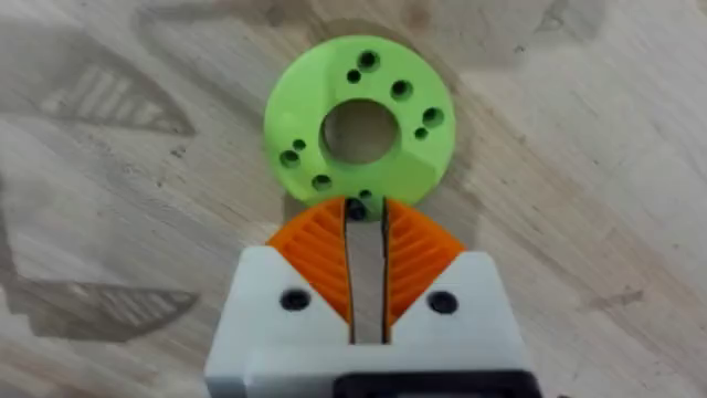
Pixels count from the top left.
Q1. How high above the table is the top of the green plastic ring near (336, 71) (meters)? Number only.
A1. 0.041

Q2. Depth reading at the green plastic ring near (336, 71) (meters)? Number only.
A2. 0.156

